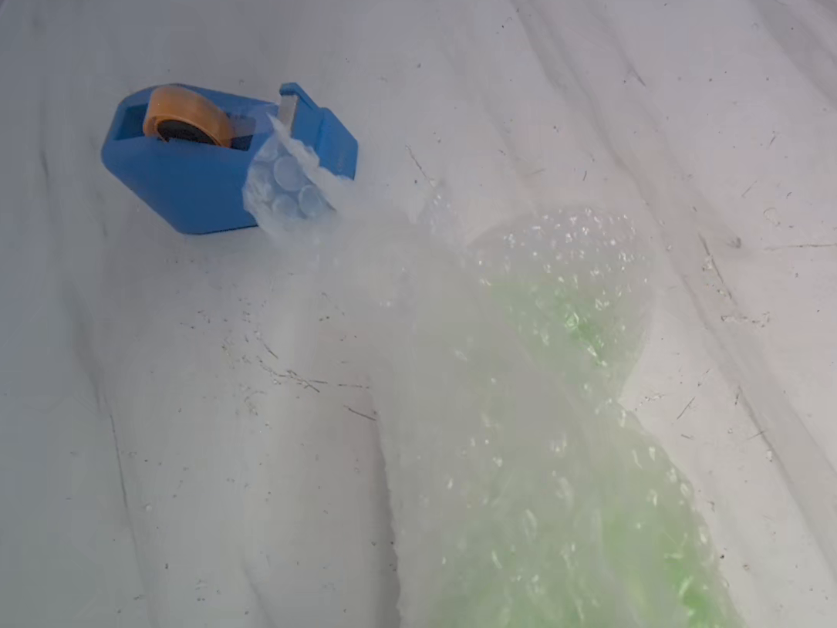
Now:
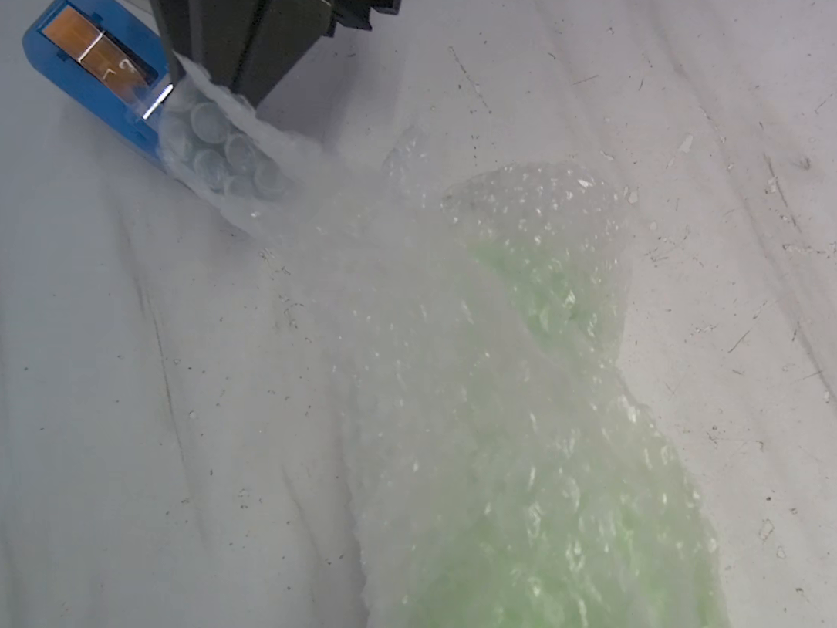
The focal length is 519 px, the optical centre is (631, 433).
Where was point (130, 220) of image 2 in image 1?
[89, 317]
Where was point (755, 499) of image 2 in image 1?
[709, 558]
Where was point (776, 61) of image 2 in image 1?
[705, 153]
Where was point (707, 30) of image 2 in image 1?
[642, 127]
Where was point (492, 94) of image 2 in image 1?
[447, 188]
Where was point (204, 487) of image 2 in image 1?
[159, 581]
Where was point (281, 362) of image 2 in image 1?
[241, 450]
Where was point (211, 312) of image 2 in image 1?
[170, 404]
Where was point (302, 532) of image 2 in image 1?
[261, 622]
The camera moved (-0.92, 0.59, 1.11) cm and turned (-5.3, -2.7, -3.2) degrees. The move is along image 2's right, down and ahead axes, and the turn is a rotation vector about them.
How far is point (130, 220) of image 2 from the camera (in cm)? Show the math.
Same point in image 1: (89, 317)
Lens distortion: small, but non-square pixels can throw off triangulation
Depth ≈ 30.3 cm
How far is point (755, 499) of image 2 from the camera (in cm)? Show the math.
Same point in image 1: (709, 558)
Lens distortion: small
Corrected for the turn = (709, 558) rotated by (5.3, 2.7, 3.2) degrees = (727, 514)
Shift in x = 727 - 755 = -28 px
Pixels from centre = 727 - 631 = 96 px
Depth = (focal length · move right - pixels from centre · move ahead) / shift = (519 · (-0.92) - 96 · 1.11) / (-28) = (-477.48 - 106.56) / (-28) = -584.04 / (-28) = 20.9 cm
